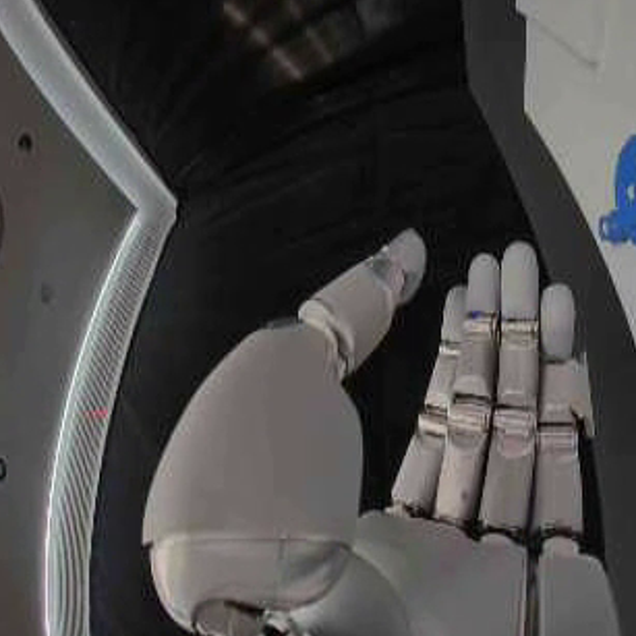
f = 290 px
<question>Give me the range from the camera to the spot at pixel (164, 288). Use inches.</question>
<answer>49 inches.</answer>
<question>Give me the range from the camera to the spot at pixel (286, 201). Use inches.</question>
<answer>40 inches.</answer>
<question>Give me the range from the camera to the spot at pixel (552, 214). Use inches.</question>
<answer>10 inches.</answer>
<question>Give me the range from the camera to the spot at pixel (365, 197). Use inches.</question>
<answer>33 inches.</answer>
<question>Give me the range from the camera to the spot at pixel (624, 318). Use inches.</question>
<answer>5 inches.</answer>
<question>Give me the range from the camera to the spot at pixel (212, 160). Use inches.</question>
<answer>56 inches.</answer>
